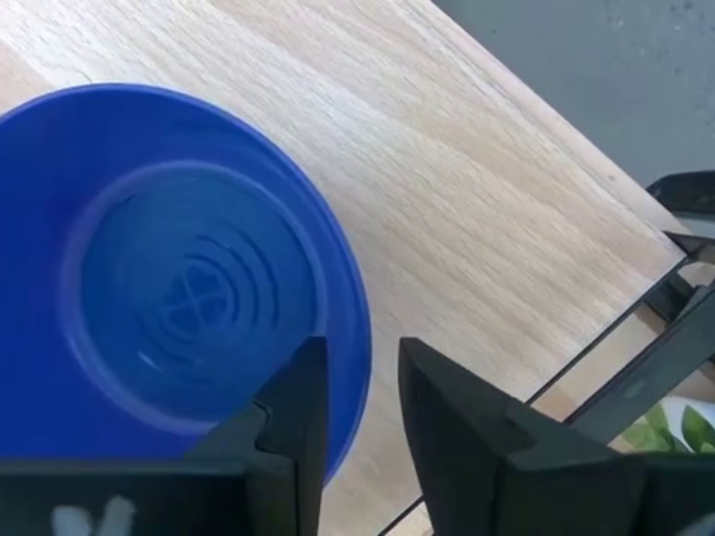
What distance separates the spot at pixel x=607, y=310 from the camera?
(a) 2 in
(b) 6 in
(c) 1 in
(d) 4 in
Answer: (b) 6 in
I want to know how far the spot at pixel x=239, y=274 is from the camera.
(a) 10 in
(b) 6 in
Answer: (b) 6 in
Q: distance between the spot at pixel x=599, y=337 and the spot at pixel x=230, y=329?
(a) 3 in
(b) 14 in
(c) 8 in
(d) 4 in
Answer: (d) 4 in
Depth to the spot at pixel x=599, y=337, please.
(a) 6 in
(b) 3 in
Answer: (a) 6 in
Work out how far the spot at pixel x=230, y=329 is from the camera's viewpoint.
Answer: 6 in.
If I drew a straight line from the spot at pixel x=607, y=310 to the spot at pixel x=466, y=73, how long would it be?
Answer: 3 in.
